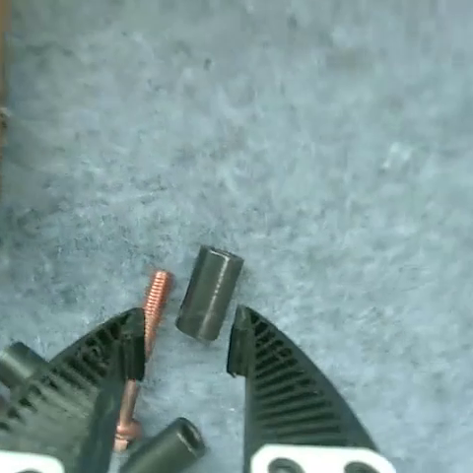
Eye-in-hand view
Input: Before I go further, how long is the sleeve, in centimeters? Round it.
Output: 3 centimeters
Input: Need depth of the bolt from the camera. Give it in centimeters. Round it.
Output: 18 centimeters
Input: Could you tell me whether the sleeve would fit into a gap 4 centimeters wide?
Output: yes
